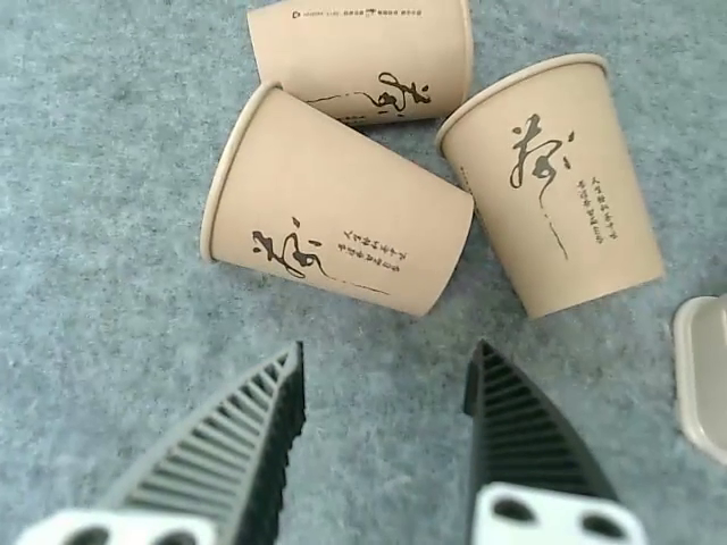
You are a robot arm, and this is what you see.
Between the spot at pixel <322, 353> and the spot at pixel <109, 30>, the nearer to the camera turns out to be the spot at pixel <322, 353>.
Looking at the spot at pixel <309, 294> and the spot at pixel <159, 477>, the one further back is the spot at pixel <309, 294>.
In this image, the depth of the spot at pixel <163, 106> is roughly 235 millimetres.
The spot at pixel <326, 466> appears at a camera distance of 187 millimetres.
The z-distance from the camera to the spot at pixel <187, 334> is 200 millimetres.
